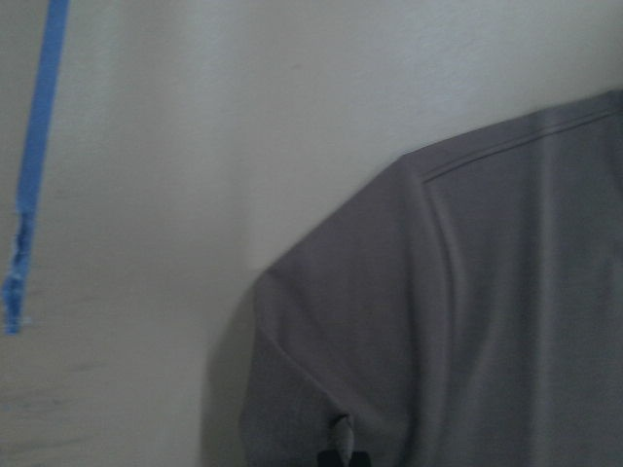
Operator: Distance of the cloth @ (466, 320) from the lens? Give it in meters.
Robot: Around 0.234 m
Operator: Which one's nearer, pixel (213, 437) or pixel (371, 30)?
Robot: Pixel (213, 437)
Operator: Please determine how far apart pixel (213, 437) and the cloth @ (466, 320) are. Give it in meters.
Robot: Around 0.137 m
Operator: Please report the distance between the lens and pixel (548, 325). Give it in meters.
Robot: Around 0.241 m
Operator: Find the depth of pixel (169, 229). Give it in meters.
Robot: Around 0.218 m
